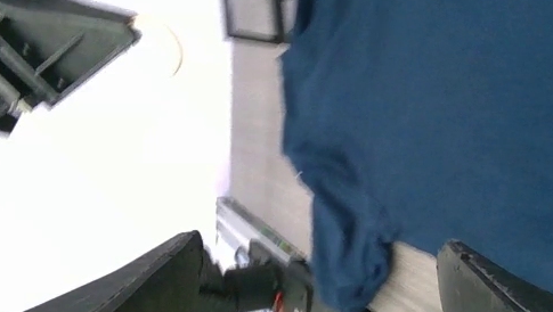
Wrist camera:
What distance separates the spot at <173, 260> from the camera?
119 mm from the camera.
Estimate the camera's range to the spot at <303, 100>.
545 mm.
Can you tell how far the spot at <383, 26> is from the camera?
Looks like 410 mm.
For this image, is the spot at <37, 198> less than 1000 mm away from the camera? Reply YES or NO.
YES.
